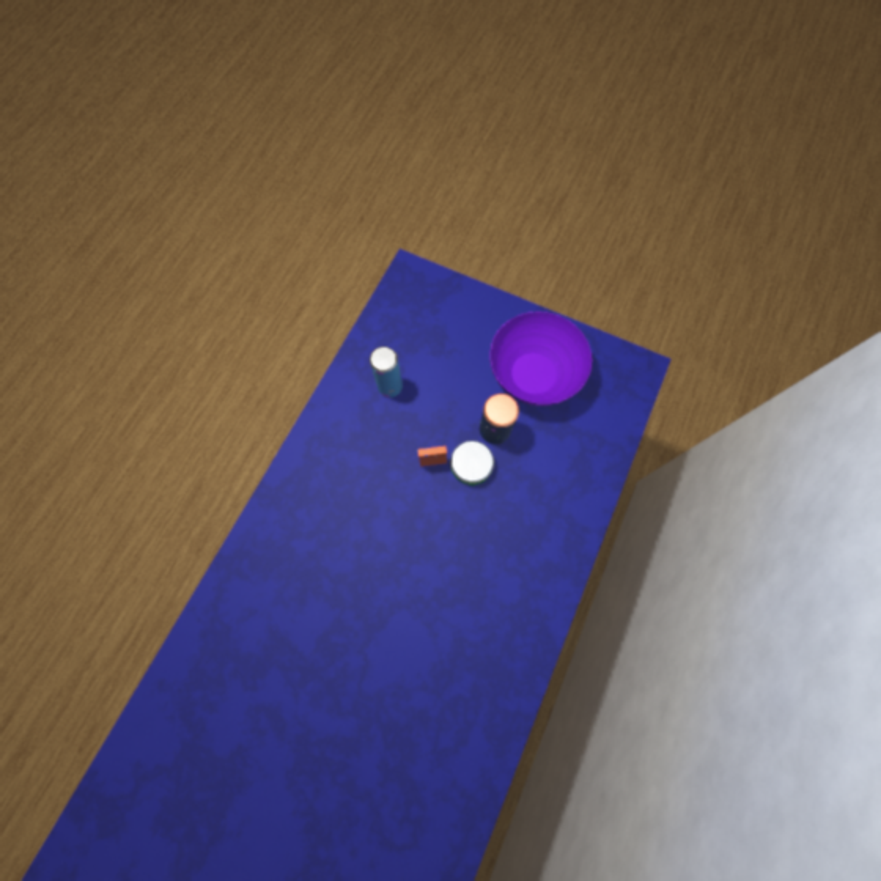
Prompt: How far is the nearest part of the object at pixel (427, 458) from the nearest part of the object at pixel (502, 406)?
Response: 86 mm

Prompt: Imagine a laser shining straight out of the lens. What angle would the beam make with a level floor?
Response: 72°

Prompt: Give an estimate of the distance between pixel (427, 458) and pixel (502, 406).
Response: 177 mm

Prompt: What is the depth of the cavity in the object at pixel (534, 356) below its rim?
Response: 80 mm

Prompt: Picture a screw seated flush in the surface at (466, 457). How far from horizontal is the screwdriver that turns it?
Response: 90°

